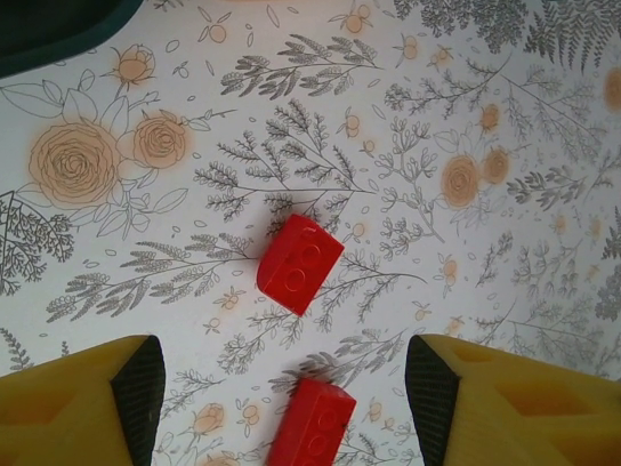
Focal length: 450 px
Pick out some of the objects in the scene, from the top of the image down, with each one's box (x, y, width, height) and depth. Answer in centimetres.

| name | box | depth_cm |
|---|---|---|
| red toy brick | [257, 215, 87, 100] | 24.7 |
| red toy brick | [267, 379, 89, 87] | 26.2 |

